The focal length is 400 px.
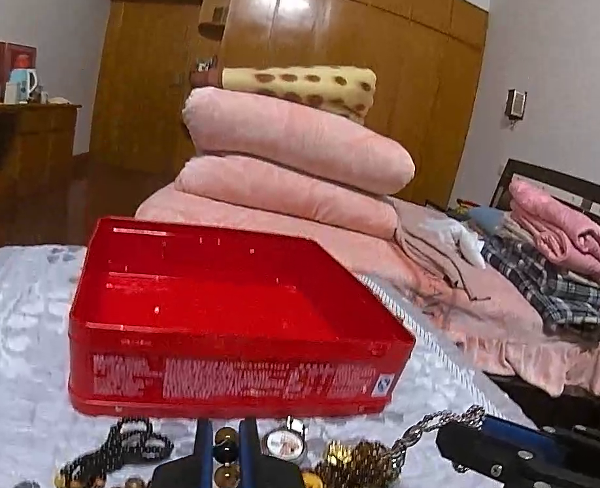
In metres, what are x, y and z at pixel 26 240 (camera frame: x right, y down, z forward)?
(-1.232, -0.069, 1.536)

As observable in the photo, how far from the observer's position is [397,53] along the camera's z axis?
3244 millimetres

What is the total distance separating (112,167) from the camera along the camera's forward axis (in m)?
3.646

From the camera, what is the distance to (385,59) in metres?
3.250

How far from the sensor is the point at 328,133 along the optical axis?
105.4cm

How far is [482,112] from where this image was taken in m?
3.239

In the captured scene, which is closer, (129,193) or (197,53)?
(129,193)

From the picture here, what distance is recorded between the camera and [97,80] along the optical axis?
3525 millimetres

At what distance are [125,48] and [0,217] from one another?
2547mm

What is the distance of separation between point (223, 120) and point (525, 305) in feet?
3.247

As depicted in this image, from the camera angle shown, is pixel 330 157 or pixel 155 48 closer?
pixel 330 157

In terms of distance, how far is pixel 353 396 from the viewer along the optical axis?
0.920 ft

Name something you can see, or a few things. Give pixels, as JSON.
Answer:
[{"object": "silver chain", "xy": [434, 426]}]

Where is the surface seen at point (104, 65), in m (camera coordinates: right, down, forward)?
(-1.857, -1.936, 3.485)

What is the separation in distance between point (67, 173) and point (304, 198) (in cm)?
225.5

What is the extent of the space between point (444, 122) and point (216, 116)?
2.992 m

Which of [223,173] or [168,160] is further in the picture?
[168,160]

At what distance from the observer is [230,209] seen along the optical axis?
1034 millimetres
